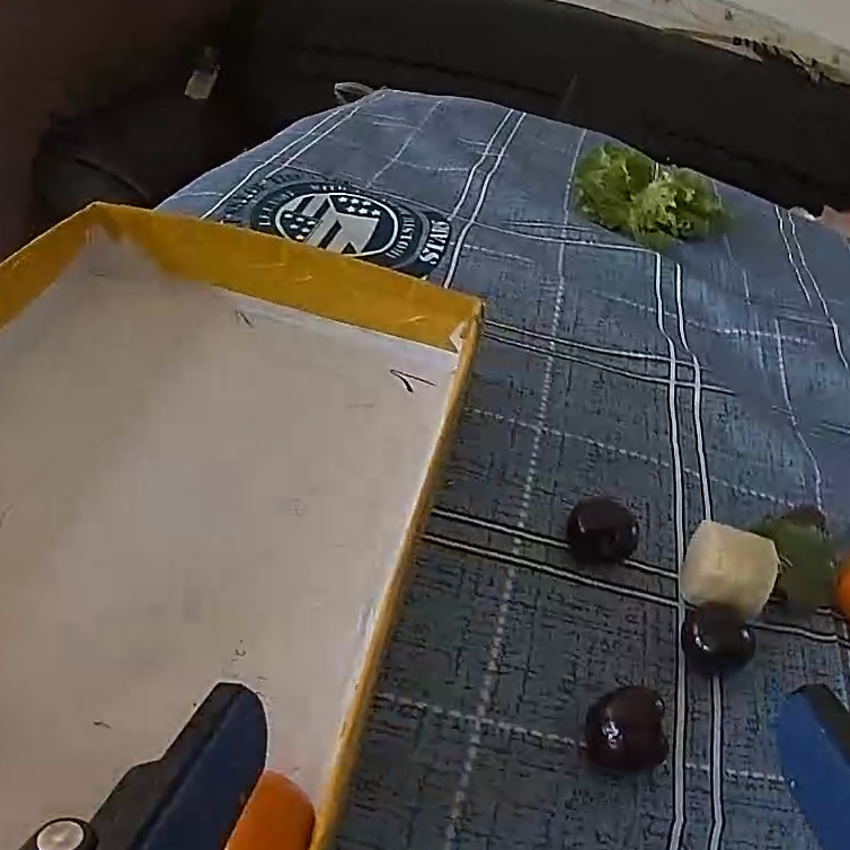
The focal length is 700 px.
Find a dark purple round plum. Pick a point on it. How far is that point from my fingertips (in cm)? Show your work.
Where the fingertips would meet: at (522, 677), depth ≈ 13.1 cm
Dark purple round plum: at (623, 727), depth ≈ 20.6 cm
Forward = object depth − fingertip depth = 20.6 − 13.1 = 7.5 cm
Right of the fingertips ≈ 3.2 cm
Down from the fingertips ≈ 3.7 cm
Straight-line distance = √(forward² + right² + down²) = √(7.5² + 3.2² + 3.7²) = 9.0 cm
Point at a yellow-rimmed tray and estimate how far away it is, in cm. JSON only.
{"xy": [153, 468], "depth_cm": 24.5}
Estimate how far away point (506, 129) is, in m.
0.64
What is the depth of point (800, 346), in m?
0.43
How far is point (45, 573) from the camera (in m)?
0.20
